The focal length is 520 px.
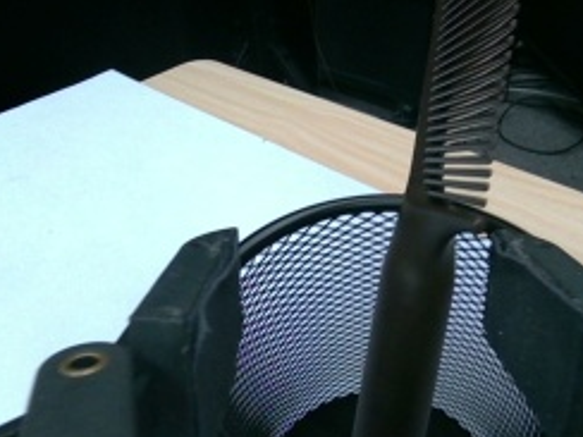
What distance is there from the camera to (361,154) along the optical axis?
0.363 metres

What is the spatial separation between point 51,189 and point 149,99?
124 millimetres

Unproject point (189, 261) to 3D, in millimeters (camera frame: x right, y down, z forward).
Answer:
(-16, 7, 84)

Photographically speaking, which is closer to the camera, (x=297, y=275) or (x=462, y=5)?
(x=462, y=5)

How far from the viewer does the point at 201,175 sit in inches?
13.30

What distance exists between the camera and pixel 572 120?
5.037ft

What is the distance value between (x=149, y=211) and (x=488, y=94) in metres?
0.254

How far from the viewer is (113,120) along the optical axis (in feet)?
1.331

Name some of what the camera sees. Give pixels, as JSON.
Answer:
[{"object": "mesh cup", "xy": [304, 299]}]

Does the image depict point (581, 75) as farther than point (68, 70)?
Yes

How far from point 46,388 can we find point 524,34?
1.930 meters

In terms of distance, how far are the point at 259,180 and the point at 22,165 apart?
16.8cm

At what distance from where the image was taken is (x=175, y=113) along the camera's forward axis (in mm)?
406

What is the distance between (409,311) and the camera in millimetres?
92

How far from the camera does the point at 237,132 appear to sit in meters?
0.374

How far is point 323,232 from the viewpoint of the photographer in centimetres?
14.2

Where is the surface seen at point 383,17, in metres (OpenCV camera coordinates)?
(0.248, -0.537, 1.397)

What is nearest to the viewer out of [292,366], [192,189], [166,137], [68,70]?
[292,366]
